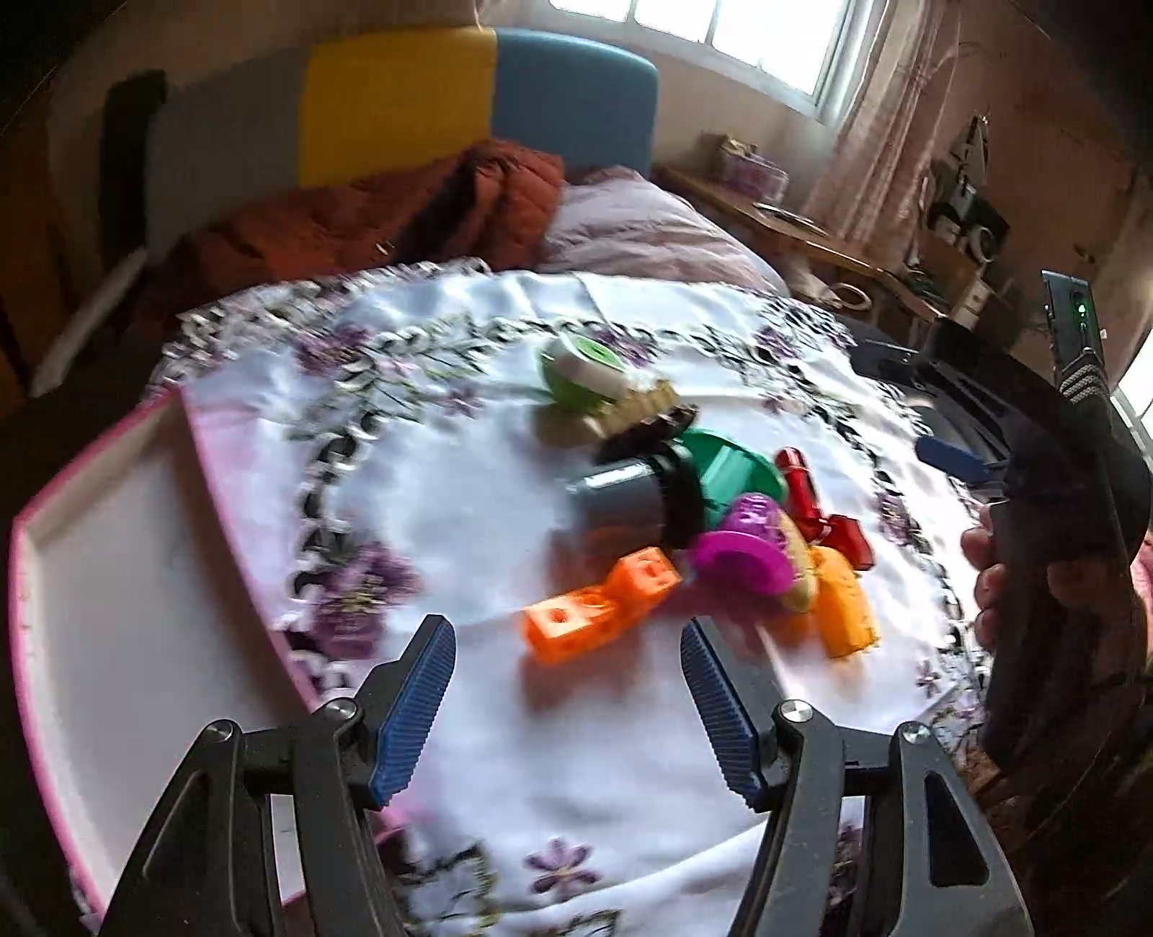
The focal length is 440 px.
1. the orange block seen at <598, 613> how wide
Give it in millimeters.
28 mm
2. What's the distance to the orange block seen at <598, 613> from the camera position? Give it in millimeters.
184 mm
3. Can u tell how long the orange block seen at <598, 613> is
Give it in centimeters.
7.1 cm
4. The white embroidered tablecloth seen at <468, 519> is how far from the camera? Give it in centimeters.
22.9 cm
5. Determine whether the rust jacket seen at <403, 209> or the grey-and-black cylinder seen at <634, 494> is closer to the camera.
the grey-and-black cylinder
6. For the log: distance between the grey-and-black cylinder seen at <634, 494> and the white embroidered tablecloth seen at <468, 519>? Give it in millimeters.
87 mm
